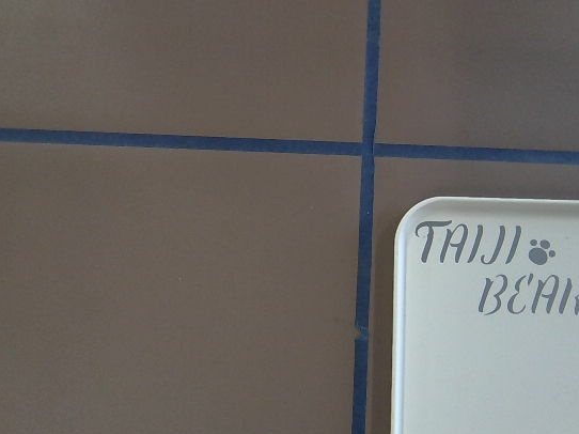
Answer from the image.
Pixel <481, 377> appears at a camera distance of 363 mm.
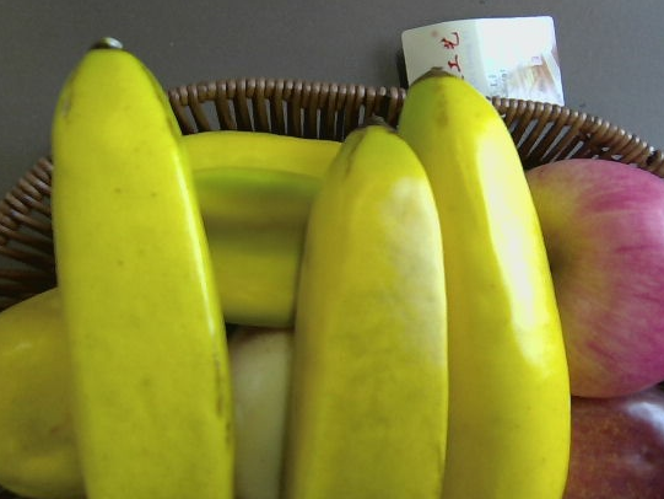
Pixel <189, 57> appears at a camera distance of 237 mm.
